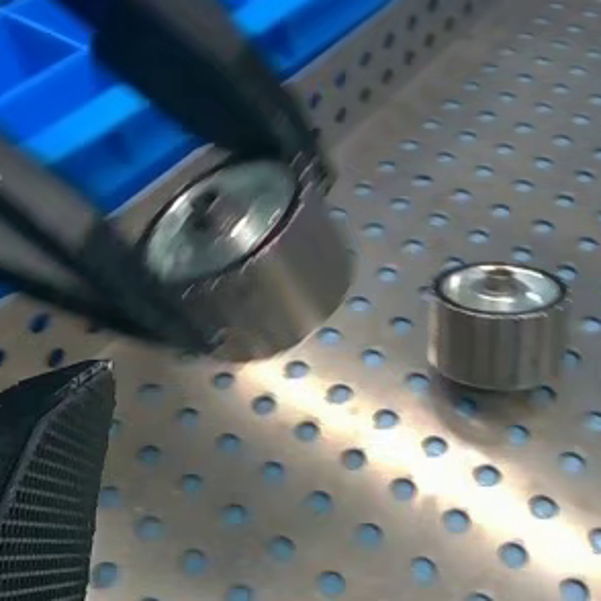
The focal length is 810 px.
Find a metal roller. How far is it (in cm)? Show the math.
Pixel: (499, 315)
Edge pixels: (430, 328), (567, 328)
Span in pixels = 567 - 430 = 137 px
True span ~ 3.6 cm
Distance = focal length * true span / span in pixels = 810 * 3.6 / 137 = 21.3 cm
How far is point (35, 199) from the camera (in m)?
0.126
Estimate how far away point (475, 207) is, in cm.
28.4
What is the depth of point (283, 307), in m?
0.162
